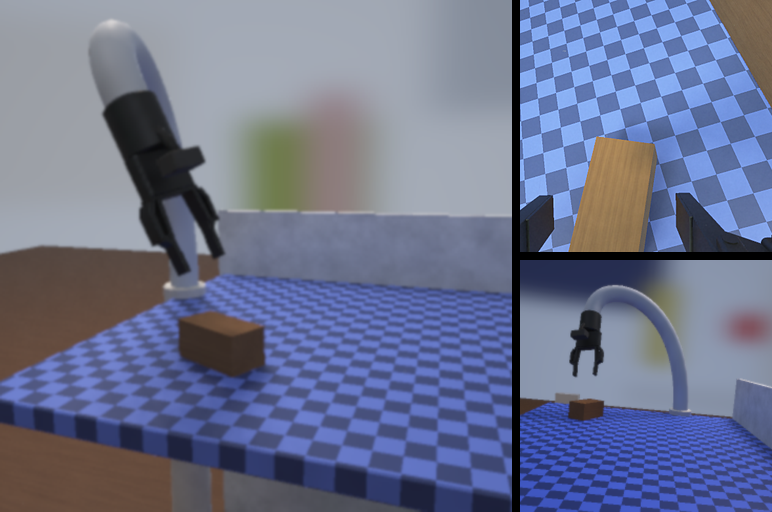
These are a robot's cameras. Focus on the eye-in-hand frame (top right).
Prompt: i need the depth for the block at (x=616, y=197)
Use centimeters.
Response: 19.7 cm

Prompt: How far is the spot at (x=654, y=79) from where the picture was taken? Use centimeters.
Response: 30.2 cm

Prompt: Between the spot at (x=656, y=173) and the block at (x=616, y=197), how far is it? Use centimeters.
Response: 7.2 cm

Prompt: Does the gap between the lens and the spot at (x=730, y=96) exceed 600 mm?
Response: No

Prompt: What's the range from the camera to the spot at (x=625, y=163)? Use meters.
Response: 0.208 m

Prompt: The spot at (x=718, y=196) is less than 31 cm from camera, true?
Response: Yes

